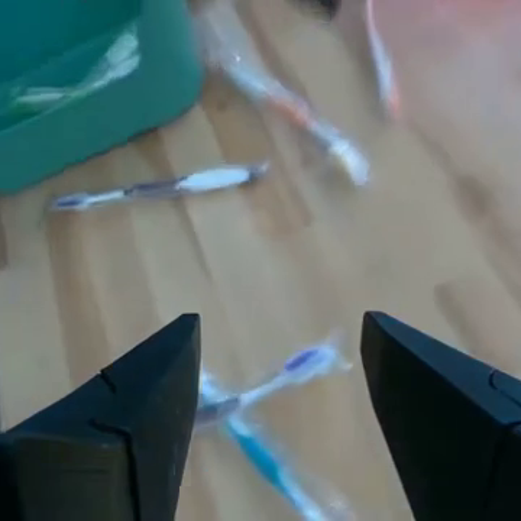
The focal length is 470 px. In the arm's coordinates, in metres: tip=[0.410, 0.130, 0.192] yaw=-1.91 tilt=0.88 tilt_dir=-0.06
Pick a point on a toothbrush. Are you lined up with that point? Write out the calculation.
Toothbrush: pixel (227, 175)
Going straight down, the gripper lands at: (369, 433)
Error right in the picture ~ -0.087 m
Error up in the picture ~ 0.195 m
Picture right, in the arm's axes = (cos(yaw), sin(yaw)) = (cos(-1.91), sin(-1.91)) = (-0.333, -0.943)
Picture up, in the arm's axes = (-sin(yaw), cos(yaw)) = (0.943, -0.333)
Move = error right * picture right + error up * picture up = -0.087 * (-0.333, -0.943) + 0.195 * (0.943, -0.333) = (0.213, 0.017) m
Goal = tip + move = (0.410, 0.130) + (0.213, 0.017) = (0.623, 0.147) m
Length of the move = sqrt(0.213**2 + 0.017**2) = 0.214 m
Lined up (within 0.02 m)? 0.214 >= 0.02, so no
